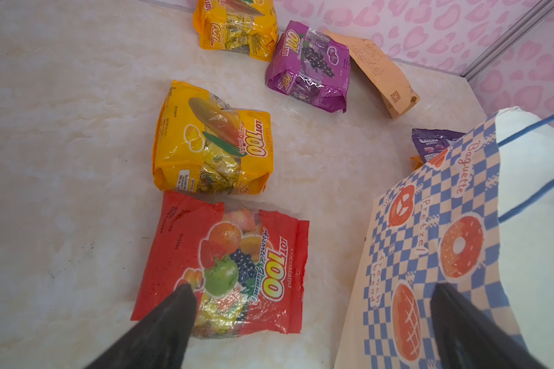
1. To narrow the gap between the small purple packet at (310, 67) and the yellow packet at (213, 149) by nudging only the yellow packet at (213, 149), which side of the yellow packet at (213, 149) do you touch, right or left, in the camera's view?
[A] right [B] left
[B] left
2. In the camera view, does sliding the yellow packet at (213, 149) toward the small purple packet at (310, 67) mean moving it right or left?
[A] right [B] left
[A] right
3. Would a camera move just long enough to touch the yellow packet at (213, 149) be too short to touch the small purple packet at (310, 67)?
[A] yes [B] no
[A] yes
